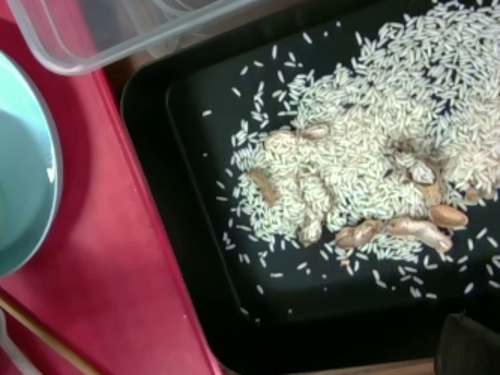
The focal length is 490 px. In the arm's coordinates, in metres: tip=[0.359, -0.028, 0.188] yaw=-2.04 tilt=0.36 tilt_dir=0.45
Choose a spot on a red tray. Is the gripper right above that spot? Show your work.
Red tray: pixel (98, 285)
Where the gripper would land: (301, 150)
Gap right in the image ≈ -0.136 m
Gap up in the image ≈ -0.106 m
Image right, in the arm's axes = (cos(yaw), sin(yaw)) = (cos(-2.04), sin(-2.04)) = (-0.452, -0.892)
Image up, in the arm's axes = (-sin(yaw), cos(yaw)) = (0.892, -0.452)
Move = gap right · image right + gap up · image up = -0.136 · (-0.452, -0.892) + (-0.106) · (0.892, -0.452) = (-0.033, 0.169) m
Goal = tip + move = (0.359, -0.028) + (-0.033, 0.169) = (0.326, 0.141) m
Length of the move = √((-0.033)² + 0.169²) = 0.172 m
Lined up (within 0.02 m)? 0.172 ≥ 0.02, so no
